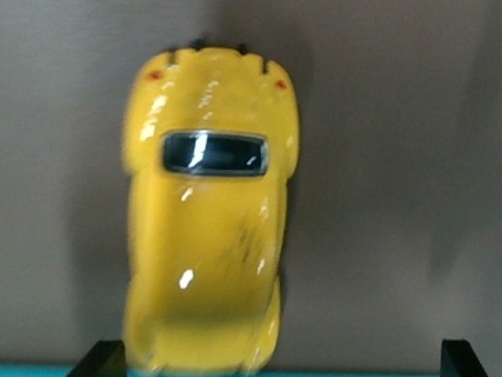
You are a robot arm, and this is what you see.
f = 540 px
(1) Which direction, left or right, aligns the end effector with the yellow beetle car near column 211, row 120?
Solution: Looks like left.
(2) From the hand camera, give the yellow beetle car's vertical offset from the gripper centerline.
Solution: That's 7.1 cm up, gripper frame.
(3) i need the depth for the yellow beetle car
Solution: Estimated at 13.7 cm.
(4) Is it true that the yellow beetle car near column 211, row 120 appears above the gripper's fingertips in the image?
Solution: Yes.
